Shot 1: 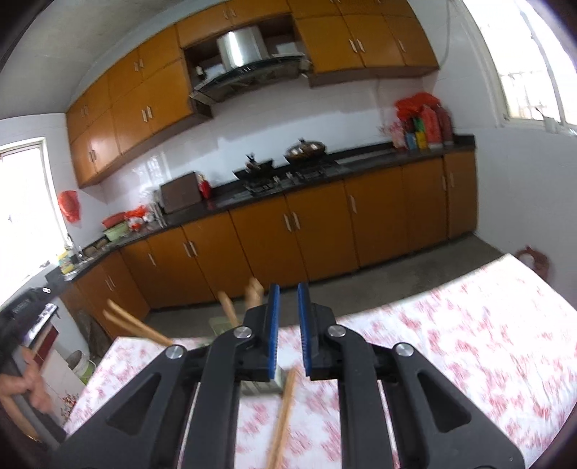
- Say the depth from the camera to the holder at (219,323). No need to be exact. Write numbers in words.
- Thirty centimetres
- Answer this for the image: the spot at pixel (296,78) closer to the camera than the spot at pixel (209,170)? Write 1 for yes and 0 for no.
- 1
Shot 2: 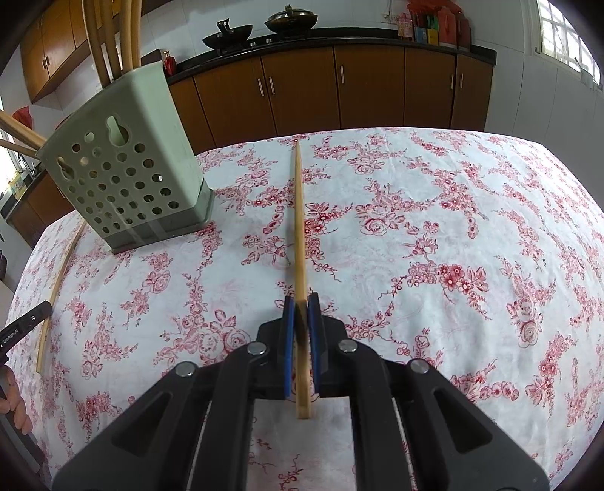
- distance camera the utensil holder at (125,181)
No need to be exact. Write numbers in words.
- Thirteen centimetres
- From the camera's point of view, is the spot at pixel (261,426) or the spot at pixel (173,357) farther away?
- The spot at pixel (173,357)
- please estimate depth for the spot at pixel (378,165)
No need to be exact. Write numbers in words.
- Twenty-one centimetres
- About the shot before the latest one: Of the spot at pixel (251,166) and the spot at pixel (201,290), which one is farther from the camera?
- The spot at pixel (201,290)
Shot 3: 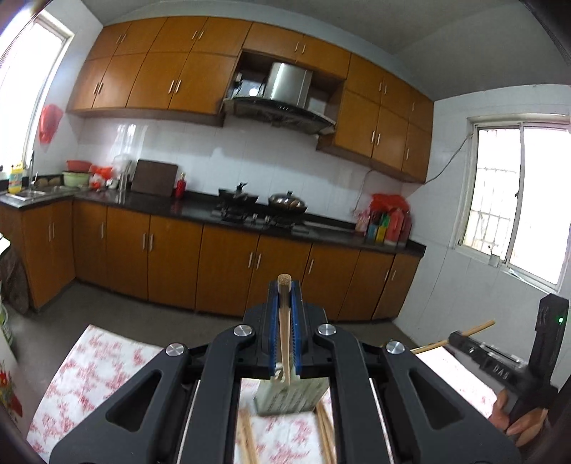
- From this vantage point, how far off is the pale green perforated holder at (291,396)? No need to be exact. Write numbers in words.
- Thirty-one centimetres
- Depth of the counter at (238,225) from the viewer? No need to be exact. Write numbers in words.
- One hundred thirty-seven centimetres
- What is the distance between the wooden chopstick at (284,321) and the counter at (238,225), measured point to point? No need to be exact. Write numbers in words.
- One hundred twenty-nine centimetres
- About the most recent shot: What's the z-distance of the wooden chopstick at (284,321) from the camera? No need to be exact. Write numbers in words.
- Eleven centimetres
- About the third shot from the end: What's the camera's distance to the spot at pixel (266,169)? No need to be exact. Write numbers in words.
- One hundred forty-eight centimetres
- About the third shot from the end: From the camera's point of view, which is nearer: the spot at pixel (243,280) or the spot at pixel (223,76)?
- The spot at pixel (223,76)
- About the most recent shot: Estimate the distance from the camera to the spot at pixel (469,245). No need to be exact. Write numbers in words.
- One hundred forty-two centimetres
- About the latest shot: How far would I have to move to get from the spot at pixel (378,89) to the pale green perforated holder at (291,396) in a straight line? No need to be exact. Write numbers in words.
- Two hundred thirteen centimetres
